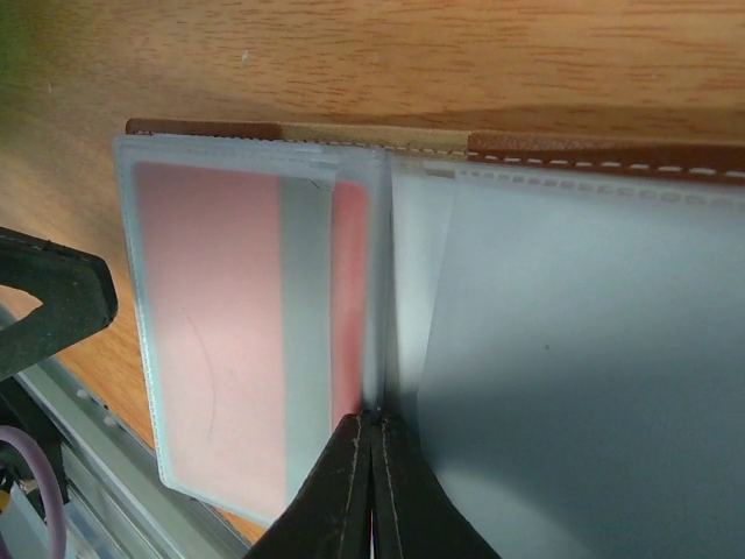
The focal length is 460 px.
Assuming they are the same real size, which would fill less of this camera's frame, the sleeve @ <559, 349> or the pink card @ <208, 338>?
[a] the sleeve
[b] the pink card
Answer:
b
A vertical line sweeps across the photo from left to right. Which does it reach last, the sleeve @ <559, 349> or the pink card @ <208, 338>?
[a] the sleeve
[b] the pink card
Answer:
a
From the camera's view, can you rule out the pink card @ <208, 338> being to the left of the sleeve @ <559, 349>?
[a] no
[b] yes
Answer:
a
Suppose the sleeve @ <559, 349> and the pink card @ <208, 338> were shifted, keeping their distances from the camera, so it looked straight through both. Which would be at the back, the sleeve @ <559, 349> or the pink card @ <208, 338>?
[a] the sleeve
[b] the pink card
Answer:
b
